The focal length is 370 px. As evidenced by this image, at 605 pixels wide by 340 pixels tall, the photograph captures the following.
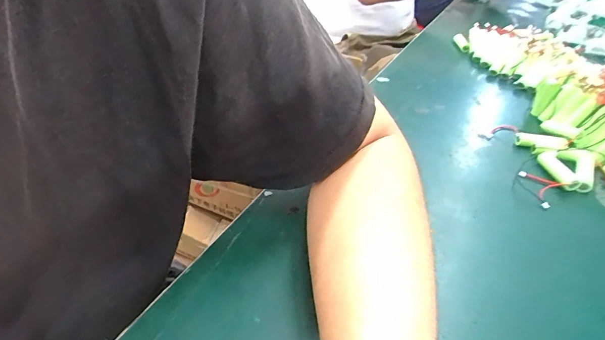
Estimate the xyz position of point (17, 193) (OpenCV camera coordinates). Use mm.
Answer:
(-138, 11, 171)

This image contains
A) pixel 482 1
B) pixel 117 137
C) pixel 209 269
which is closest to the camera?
pixel 117 137

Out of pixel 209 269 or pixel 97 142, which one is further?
pixel 209 269

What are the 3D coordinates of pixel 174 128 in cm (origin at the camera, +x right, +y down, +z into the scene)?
(-7.1, -2.3, 20.2)

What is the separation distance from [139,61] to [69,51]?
2.9cm

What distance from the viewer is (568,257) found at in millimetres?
327

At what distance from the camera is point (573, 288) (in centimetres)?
30.1

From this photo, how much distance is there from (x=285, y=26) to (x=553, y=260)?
290 millimetres

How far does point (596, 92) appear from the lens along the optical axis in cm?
47.0

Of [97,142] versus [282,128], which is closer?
[97,142]

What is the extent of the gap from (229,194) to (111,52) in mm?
468

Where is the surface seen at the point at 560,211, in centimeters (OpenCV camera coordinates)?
(24.0, 3.9, 37.0)

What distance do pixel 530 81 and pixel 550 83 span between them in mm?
65

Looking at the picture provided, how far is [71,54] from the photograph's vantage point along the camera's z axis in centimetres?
16.3

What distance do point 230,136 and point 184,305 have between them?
12.0cm

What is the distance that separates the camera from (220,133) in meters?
0.23

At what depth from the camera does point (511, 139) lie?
17.78 inches

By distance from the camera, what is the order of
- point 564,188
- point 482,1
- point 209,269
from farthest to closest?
point 482,1 > point 564,188 > point 209,269

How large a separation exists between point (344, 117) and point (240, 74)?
80mm

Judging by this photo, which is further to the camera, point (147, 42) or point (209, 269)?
point (209, 269)

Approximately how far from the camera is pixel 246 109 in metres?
0.22

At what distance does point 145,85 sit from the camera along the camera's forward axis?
183 millimetres

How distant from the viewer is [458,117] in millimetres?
486
